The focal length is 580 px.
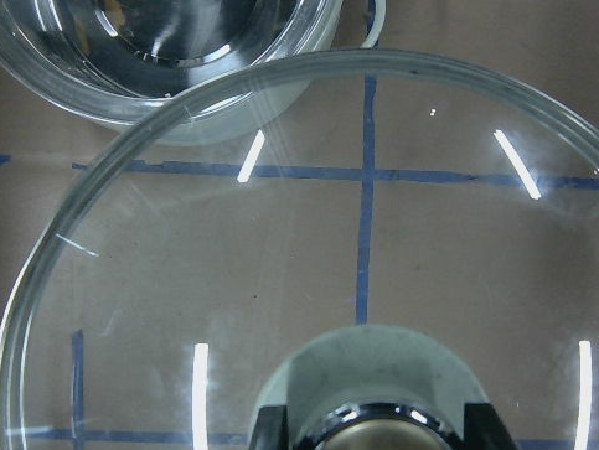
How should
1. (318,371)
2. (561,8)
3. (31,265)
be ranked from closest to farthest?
1. (318,371)
2. (31,265)
3. (561,8)

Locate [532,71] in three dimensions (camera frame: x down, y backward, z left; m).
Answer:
(-0.132, -0.484, -0.199)

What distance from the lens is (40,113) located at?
19.51 inches

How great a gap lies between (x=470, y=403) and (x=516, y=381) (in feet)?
1.30

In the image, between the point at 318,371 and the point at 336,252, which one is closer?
the point at 318,371

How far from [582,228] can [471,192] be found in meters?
0.10

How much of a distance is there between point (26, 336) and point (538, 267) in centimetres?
42.3

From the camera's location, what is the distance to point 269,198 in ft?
1.62

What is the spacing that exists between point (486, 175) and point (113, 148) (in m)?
0.37

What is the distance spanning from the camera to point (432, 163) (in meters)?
0.49

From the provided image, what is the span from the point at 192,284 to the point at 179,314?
1.07 inches

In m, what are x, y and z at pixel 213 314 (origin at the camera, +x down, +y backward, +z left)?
(0.075, -0.489, 0.072)

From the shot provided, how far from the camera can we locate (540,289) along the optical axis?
49.8cm

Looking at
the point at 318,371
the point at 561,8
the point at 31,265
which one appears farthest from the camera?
the point at 561,8

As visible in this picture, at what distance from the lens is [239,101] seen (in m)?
0.21

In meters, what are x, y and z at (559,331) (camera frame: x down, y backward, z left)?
(0.095, -0.501, -0.232)

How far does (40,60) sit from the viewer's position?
1.192ft

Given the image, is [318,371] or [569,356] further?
[569,356]

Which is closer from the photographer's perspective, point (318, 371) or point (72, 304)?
point (318, 371)

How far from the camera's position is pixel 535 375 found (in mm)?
504

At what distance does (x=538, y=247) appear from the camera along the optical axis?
49.5 centimetres

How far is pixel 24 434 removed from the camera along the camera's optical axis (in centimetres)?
20.1

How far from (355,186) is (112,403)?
0.28 m
